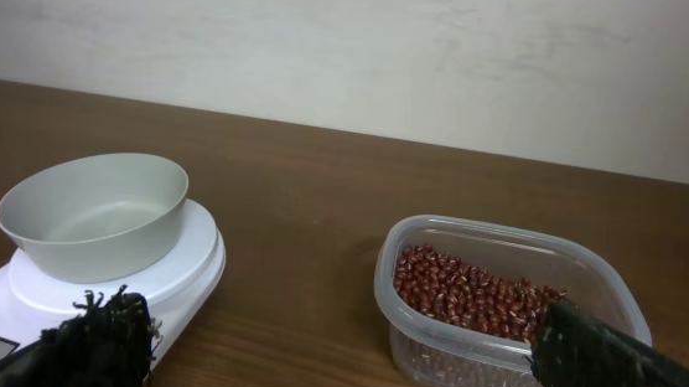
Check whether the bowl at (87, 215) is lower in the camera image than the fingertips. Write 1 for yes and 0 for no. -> 0
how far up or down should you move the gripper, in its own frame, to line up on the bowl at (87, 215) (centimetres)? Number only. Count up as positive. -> -10.1
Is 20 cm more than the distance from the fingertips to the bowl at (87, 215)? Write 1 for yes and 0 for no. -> 0
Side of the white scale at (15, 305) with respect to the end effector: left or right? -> left
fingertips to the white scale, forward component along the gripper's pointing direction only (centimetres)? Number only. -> 13.5
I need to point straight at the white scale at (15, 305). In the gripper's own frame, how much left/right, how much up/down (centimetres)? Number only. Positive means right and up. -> (-22.8, -12.5)
